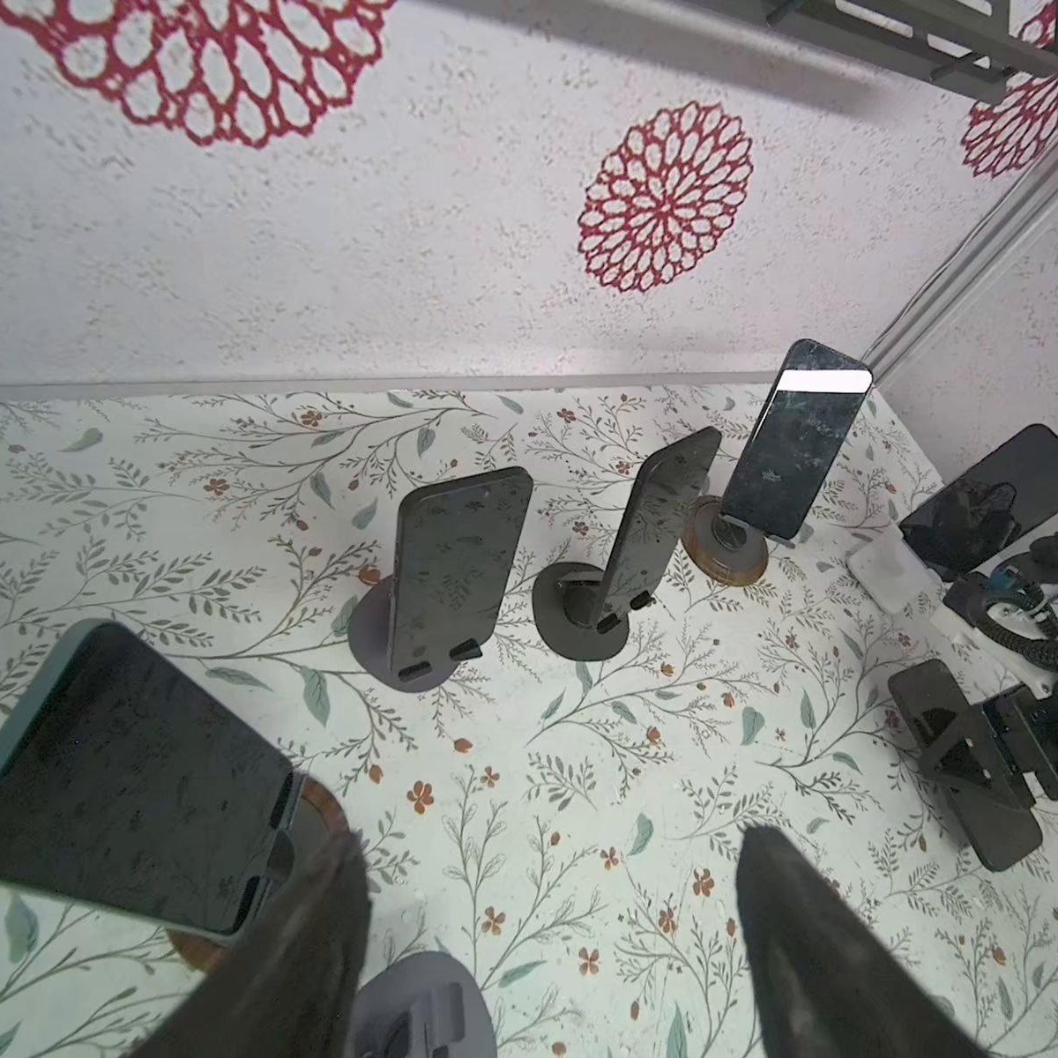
Is the phone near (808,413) lost if only the right half of the frame is kept?
no
If this photo were flipped top to bottom, which half would the phone appear in, left or right?
right
